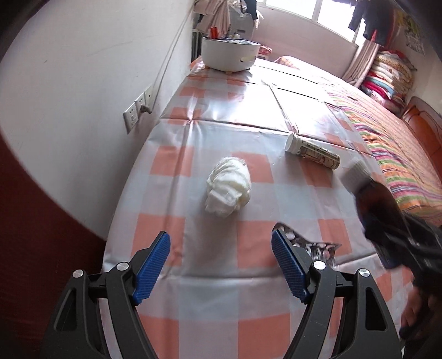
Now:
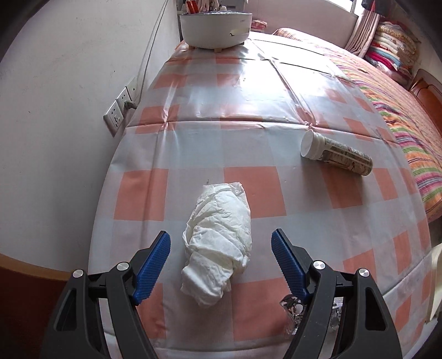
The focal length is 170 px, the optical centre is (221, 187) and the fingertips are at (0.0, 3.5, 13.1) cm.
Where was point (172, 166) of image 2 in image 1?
[197, 145]
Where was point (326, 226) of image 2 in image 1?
[302, 195]
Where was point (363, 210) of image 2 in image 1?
[333, 191]
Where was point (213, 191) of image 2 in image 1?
[227, 159]
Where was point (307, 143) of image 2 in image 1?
[289, 142]
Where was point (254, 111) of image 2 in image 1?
[254, 121]
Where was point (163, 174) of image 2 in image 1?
[191, 149]
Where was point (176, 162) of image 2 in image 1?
[199, 144]
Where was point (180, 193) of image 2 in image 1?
[202, 162]
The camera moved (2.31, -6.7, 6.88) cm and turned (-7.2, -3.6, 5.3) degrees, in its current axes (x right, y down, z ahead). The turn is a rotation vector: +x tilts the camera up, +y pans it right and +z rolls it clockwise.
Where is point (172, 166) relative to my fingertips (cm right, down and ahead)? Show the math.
In image 1: (197, 145)
Lens distortion: small
Without the rotation = (197, 145) rotated by (7.2, 3.6, -5.3) degrees = (202, 124)
Parallax in y = 124 − 166 = -42 px
Pixels from centre = 124 − 187 = -63 px
Depth = (focal length × move down − pixels from centre × move ahead) ÷ parallax = (170 × (-6.7) − (-63) × 6.88) ÷ (-42) = (-1139 − (-433.44)) ÷ (-42) = -705.56 ÷ (-42) = 16.8 cm
Right of the camera ≈ -5.0 cm
Down from the camera ≈ -2.2 cm
From the fingertips = (right, down, depth) − fingertips = (-5.0, -2.2, 16.8) − (0.0, 3.5, 13.1) = (-5.0, -5.7, 3.7) cm
If I closed now, would that point be between the fingertips? no
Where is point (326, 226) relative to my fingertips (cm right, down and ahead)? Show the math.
In image 1: (302, 195)
Lens distortion: too large to triangulate
Estimated depth ≈ 14.3 cm
Right of the camera ≈ 10.5 cm
Down from the camera ≈ 3.9 cm
From the fingertips = (right, down, depth) − fingertips = (10.5, 3.9, 14.3) − (0.0, 3.5, 13.1) = (10.5, 0.4, 1.2) cm
If I closed now, would that point be between the fingertips? no
